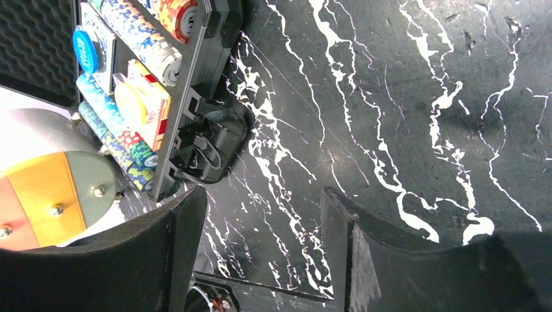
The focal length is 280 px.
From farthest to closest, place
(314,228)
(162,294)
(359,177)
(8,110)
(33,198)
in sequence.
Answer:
(8,110)
(33,198)
(314,228)
(359,177)
(162,294)

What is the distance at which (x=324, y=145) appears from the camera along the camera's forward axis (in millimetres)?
265

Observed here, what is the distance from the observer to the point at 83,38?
0.32 m

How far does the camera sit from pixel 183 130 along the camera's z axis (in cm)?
31.9

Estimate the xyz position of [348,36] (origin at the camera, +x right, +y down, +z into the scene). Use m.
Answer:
(0.055, -0.094, 0.215)

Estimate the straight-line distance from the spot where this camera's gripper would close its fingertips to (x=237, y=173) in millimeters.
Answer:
219

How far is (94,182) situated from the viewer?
556 millimetres

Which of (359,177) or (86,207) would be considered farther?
(86,207)

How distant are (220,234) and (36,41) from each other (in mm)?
394

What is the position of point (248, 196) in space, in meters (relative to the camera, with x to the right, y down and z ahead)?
(-0.036, 0.049, 0.366)

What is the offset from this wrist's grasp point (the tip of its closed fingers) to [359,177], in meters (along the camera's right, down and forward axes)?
(0.083, -0.001, 0.106)

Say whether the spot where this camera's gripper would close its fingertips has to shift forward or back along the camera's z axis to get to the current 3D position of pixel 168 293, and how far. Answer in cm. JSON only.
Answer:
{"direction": "back", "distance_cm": 5.1}

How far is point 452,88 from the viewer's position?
0.19 m

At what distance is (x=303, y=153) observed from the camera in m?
0.28

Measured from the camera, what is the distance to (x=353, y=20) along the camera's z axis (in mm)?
208

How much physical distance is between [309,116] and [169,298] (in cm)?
19.9

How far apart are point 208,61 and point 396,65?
0.542 feet

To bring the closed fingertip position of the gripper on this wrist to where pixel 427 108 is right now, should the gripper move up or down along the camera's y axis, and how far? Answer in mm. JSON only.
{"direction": "up", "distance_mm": 54}

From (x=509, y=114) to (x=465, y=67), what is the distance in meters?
0.04

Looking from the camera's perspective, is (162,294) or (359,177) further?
(359,177)

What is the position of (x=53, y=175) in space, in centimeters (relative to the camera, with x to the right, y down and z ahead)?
(-38.4, 2.8, 48.1)

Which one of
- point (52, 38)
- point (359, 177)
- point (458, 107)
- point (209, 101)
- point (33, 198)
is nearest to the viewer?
point (458, 107)

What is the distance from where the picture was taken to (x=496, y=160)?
186 mm

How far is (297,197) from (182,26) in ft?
0.66

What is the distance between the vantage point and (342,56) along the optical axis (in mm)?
224

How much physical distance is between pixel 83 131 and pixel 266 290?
563 millimetres

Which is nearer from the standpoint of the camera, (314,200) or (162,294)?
(162,294)
